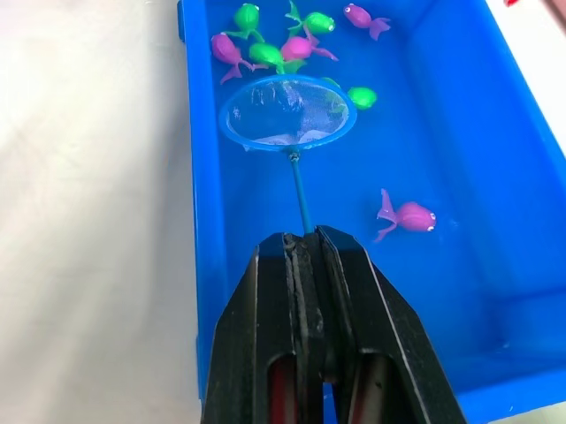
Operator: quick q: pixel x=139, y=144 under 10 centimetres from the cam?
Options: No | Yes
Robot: No
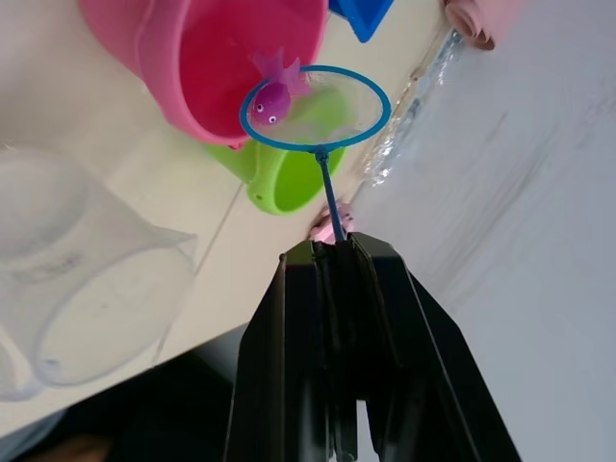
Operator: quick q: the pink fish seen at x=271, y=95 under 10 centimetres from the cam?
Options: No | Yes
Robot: No
